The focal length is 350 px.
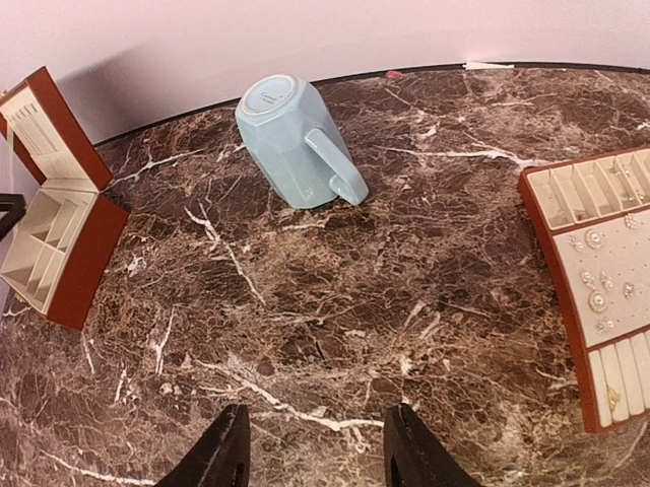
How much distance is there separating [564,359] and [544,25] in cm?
36.4

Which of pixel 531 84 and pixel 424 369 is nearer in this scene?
pixel 424 369

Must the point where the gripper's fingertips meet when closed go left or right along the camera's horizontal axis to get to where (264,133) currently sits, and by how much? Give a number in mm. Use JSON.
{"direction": "left", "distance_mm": 39}

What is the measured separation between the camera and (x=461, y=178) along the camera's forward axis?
0.292m

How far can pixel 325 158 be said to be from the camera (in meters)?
0.261

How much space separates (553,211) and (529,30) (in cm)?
25.0

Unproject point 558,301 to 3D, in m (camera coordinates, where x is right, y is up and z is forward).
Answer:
(0.186, -0.044, 0.220)

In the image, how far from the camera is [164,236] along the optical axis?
383 mm

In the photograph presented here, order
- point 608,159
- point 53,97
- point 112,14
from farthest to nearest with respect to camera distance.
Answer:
point 112,14
point 53,97
point 608,159

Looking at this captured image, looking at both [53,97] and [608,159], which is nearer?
[608,159]

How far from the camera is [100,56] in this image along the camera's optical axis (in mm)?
397

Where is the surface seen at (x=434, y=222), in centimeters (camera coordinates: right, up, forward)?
(10.1, 1.8, 28.3)

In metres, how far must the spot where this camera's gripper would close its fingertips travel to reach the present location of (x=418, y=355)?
0.170

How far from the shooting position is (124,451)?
28.0 cm

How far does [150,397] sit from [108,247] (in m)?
0.208

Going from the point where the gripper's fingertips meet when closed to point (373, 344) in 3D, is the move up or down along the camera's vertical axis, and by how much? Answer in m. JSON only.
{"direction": "down", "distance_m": 0.025}

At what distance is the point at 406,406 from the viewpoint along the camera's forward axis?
230 mm

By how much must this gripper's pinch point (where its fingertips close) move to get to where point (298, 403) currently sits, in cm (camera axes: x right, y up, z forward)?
(-1.4, -7.4, 16.2)

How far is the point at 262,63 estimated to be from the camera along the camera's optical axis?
0.416 metres

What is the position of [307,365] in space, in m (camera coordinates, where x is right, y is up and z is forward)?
(-0.007, -0.097, 0.267)

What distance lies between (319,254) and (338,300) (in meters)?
0.047

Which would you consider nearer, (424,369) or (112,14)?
(424,369)

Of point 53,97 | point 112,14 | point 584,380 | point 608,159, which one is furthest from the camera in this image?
point 112,14

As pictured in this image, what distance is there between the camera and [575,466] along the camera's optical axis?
0.539ft

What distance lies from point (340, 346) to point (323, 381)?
3.1 centimetres

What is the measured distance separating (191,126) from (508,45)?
442 millimetres

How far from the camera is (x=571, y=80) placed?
0.966 ft
